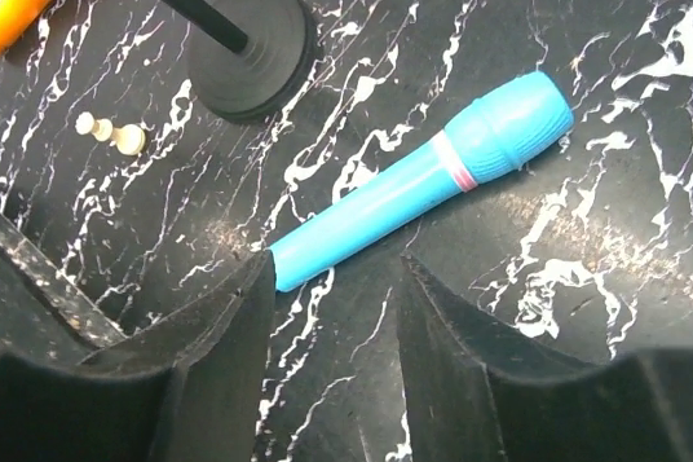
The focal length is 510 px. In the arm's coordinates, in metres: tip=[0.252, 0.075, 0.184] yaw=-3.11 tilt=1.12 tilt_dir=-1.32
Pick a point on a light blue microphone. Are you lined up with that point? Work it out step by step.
Light blue microphone: at (508, 126)
Spot straight below the gripper: (452, 285)
Offset right in the picture ≈ 0.042 m
Offset up in the picture ≈ 0.080 m
Picture right, in the arm's axes = (cos(yaw), sin(yaw)) = (cos(-3.11), sin(-3.11)) = (-1.000, -0.032)
Picture up, in the arm's axes = (-sin(yaw), cos(yaw)) = (0.032, -1.000)
Move = offset right × picture right + offset up × picture up = 0.042 × (-1.000, -0.032) + 0.080 × (0.032, -1.000) = (-0.039, -0.081) m
Target = tip + move = (0.252, 0.075) + (-0.039, -0.081) = (0.213, -0.006) m
Distance to move = √((-0.039)² + (-0.081)²) = 0.090 m
Lined up (within 0.02 m)? 0.090 ≥ 0.02, so no
